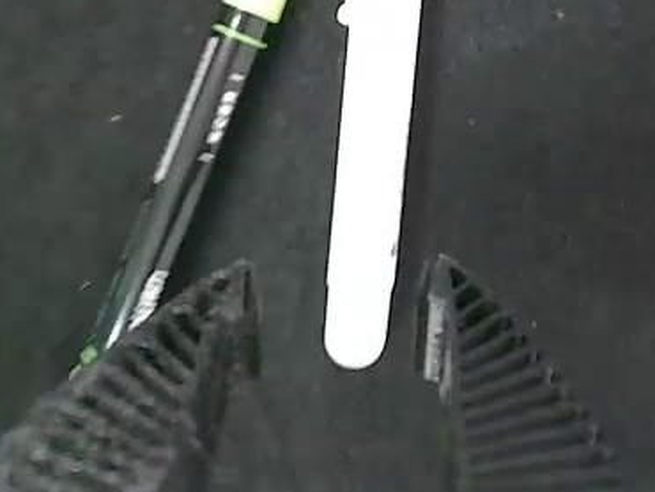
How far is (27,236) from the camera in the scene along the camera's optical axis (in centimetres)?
16.2

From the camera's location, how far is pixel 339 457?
0.554 ft

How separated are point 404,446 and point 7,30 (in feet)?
0.379

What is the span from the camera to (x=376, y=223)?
153 mm

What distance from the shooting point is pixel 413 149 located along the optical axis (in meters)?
0.156

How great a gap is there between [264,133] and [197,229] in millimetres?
24

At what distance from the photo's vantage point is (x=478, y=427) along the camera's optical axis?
9.6 centimetres

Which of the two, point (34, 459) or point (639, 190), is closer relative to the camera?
point (34, 459)

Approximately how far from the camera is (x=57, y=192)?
160 millimetres

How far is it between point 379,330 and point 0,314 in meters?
0.077

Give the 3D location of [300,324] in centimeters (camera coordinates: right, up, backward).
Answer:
(-0.6, -1.6, -16.4)

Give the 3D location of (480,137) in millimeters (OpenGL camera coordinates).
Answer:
(30, 21, -155)

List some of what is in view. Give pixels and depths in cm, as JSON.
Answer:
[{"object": "white pen", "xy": [386, 34], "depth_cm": 14.8}]

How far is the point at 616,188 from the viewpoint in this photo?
0.155 metres

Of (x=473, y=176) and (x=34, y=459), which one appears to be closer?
(x=34, y=459)

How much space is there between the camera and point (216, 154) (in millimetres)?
158
